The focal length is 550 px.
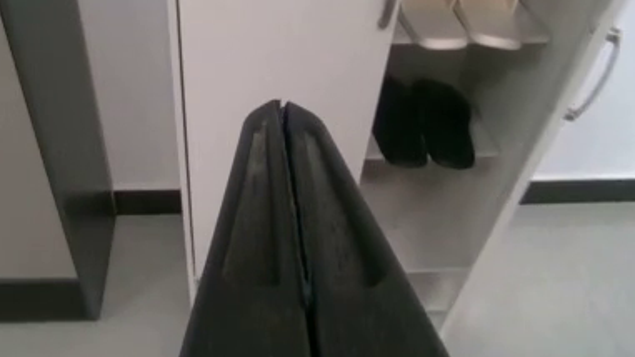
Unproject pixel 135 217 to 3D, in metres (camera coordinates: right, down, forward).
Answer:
(-0.440, 0.095, 1.275)

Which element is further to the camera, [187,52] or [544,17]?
[544,17]

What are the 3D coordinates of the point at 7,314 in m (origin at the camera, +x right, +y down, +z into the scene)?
(-0.633, 0.279, 1.053)

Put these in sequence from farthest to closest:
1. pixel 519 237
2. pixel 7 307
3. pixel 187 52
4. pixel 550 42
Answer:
1. pixel 519 237
2. pixel 7 307
3. pixel 550 42
4. pixel 187 52

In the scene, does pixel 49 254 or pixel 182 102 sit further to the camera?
pixel 49 254

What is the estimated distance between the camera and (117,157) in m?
1.202

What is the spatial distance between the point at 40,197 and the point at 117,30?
35.4 centimetres

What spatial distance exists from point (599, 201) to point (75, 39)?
1.326m

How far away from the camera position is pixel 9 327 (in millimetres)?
1060

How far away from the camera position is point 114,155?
1.196 metres

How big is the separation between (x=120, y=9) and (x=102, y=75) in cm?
15.9

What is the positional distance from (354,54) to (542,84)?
0.324 m

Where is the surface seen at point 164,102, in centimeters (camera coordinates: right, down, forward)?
(-32.5, -15.8, 110.8)

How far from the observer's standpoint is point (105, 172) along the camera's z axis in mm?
1151

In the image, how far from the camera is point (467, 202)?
114.0 centimetres

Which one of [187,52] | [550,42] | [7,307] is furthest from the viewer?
[7,307]

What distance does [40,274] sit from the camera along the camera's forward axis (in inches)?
37.49

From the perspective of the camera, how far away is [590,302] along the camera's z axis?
4.310 ft

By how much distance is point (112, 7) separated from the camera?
0.937 metres

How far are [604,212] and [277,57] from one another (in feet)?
3.662

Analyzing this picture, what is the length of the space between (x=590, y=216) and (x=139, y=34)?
1.173 meters

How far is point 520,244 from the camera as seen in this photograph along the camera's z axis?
54.54 inches

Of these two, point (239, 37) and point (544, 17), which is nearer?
point (239, 37)
